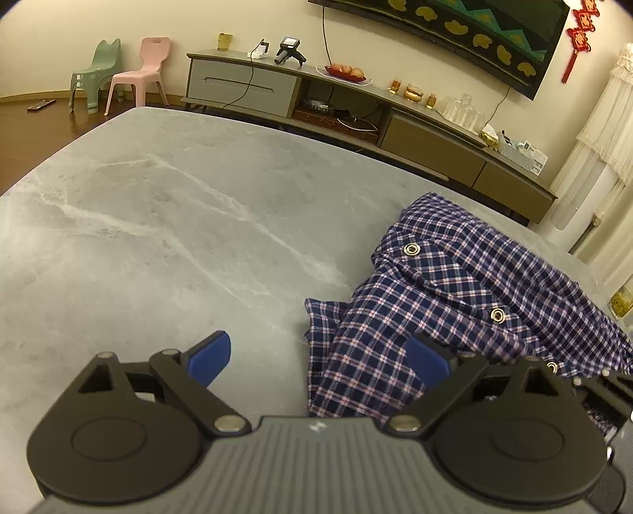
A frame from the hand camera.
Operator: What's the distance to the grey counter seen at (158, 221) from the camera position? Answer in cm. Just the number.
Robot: 26.2
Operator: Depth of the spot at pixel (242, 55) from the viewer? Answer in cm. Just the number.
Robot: 134.6
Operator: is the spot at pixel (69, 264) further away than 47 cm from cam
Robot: no
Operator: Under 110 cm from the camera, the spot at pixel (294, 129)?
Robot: no
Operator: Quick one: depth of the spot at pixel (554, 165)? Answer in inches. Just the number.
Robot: 62.6
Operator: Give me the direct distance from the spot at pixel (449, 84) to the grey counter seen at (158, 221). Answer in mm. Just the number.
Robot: 1906
